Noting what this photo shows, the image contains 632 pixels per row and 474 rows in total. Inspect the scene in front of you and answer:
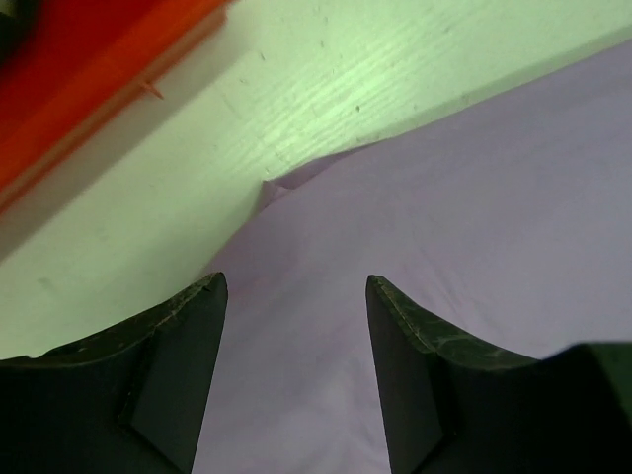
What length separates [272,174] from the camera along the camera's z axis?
0.783 ft

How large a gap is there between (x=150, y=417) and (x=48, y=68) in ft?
0.709

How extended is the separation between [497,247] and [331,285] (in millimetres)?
115

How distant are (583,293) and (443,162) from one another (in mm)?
141

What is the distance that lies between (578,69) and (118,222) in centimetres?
30.4

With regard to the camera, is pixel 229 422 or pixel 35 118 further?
pixel 229 422

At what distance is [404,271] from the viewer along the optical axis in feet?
0.826

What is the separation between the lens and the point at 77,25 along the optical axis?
0.690ft

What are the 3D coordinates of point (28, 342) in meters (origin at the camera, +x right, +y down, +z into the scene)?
(-0.173, 0.063, 0.237)

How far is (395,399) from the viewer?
100 mm

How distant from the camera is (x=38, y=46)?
0.691 ft

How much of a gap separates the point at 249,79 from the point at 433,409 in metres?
0.212

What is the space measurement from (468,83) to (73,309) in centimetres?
28.4

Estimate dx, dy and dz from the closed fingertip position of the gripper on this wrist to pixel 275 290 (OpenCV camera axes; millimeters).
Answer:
(-16, 15, 95)

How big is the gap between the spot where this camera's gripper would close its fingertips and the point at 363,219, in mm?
106

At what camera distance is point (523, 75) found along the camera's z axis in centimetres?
24.6

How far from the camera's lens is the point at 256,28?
0.225 metres

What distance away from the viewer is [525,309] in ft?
0.872

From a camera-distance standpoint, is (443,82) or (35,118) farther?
(443,82)

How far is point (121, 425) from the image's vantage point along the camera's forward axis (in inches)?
2.78

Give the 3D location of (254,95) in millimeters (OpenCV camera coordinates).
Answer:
(-32, -87, 231)

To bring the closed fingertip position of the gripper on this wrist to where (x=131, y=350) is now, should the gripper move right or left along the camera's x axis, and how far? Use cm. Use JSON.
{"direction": "left", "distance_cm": 3.0}

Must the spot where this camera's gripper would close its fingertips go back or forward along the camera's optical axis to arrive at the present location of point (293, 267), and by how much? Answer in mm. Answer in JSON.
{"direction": "forward", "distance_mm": 94}

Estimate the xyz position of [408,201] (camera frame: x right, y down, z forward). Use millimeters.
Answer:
(63, -25, 245)
